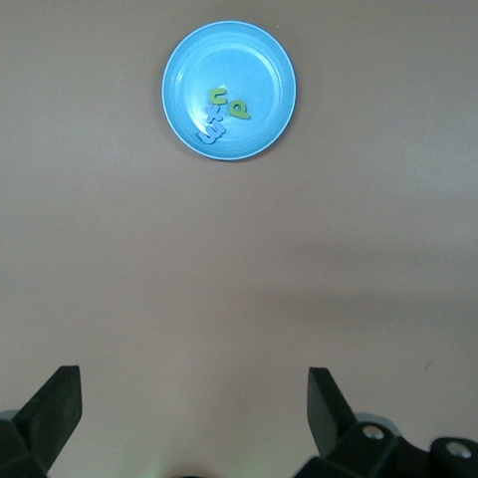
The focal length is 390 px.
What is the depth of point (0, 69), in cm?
59.8
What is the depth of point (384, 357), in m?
0.647
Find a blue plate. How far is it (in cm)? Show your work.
Pixel: (229, 87)
Endpoints: (228, 21), (228, 159)
Apparent span = 159 - 21 = 138 px
Actual span ≈ 19.9 cm
Depth = focal length · actual span / apparent span = 390 · 19.9 / 138 = 56.2 cm
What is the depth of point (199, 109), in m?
0.592
